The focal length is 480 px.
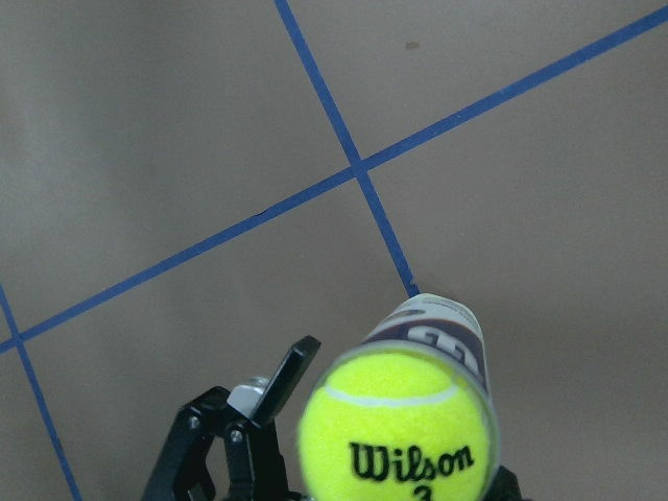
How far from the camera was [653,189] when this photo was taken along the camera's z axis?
34.0cm

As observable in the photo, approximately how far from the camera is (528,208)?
363 millimetres

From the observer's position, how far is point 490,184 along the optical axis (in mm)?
369

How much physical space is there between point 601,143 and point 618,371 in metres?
0.166

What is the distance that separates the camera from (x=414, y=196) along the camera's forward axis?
38.5 centimetres

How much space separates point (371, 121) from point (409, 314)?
0.621 feet

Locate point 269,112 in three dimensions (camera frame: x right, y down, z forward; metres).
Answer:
(-0.055, -0.118, 0.415)

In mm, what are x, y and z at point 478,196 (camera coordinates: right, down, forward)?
(112, -40, 372)

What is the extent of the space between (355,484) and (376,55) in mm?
336

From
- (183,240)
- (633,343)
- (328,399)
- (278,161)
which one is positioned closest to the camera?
(328,399)

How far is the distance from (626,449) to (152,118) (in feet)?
1.563

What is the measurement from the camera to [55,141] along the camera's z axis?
0.476m

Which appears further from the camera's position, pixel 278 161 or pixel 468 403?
pixel 278 161

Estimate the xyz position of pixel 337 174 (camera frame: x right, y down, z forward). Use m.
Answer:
(0.003, -0.062, 0.401)

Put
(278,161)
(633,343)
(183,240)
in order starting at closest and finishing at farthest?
(633,343) → (278,161) → (183,240)

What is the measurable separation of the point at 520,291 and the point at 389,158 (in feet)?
0.477

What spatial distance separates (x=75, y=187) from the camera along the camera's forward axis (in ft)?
1.548

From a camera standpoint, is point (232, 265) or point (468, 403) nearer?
point (468, 403)

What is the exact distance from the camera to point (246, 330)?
1.411 feet

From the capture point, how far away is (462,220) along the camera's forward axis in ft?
1.234

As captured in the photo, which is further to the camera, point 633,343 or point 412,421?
point 633,343

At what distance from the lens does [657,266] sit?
34.2 cm

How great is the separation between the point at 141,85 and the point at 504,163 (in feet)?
1.086
